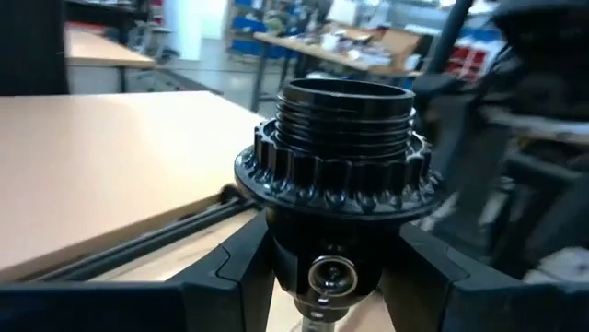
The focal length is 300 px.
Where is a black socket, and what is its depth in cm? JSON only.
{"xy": [342, 158], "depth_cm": 6.5}
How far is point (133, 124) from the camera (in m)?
0.895
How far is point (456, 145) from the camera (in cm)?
19.5
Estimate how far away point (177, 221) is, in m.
0.582
